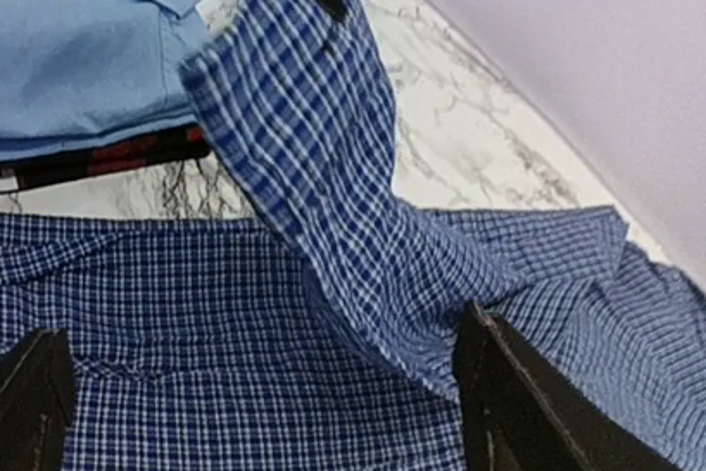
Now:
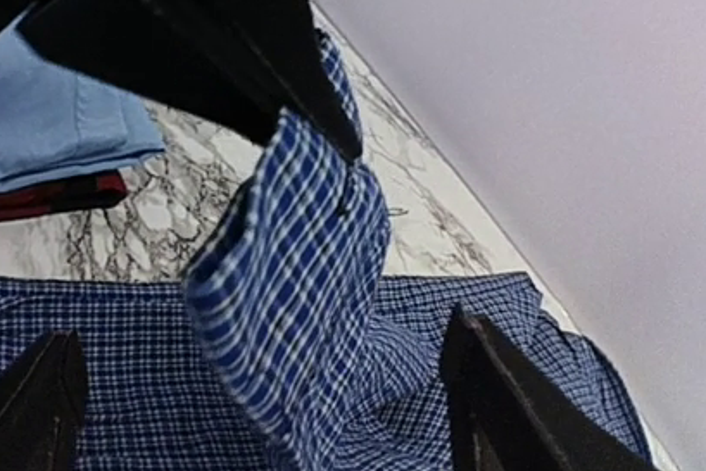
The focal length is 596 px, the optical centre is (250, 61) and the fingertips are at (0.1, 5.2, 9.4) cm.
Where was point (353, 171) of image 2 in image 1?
[340, 25]
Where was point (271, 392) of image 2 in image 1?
[275, 187]
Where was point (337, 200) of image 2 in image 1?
[322, 41]
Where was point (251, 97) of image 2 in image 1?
out of view
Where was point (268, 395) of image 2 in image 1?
[273, 190]
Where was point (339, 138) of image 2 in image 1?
out of view
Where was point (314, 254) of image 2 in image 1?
[307, 81]
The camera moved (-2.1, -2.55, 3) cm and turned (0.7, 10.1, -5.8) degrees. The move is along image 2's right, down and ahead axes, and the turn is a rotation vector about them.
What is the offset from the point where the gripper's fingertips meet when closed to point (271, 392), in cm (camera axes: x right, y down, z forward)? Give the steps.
Match in image 1: (275, 187)
Lens distortion: too large to triangulate
Depth ≈ 9.0 cm
Right of the camera ≈ 0.4 cm
Down from the camera ≈ 5.6 cm
Offset = (right, down, depth) - fingertips = (0.4, 5.6, 9.0) - (0.1, 5.2, 9.4) = (0.3, 0.4, -0.4) cm
Between the fingers? yes
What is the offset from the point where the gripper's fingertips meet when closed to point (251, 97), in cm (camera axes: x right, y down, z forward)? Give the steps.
Match in image 1: out of view, so can't triangulate
Depth ≈ 10.8 cm
Right of the camera = (x - centre x) · depth / focal length = (251 - 250) · 10.8 / 596 = 0.0 cm
Down from the camera = (y - centre y) · depth / focal length = (97 - 61) · 10.8 / 596 = 0.7 cm
Offset = (right, down, depth) - fingertips = (0.0, 0.7, 10.8) - (0.1, 5.2, 9.4) = (-0.1, -4.5, 1.4) cm
Between the fingers? no
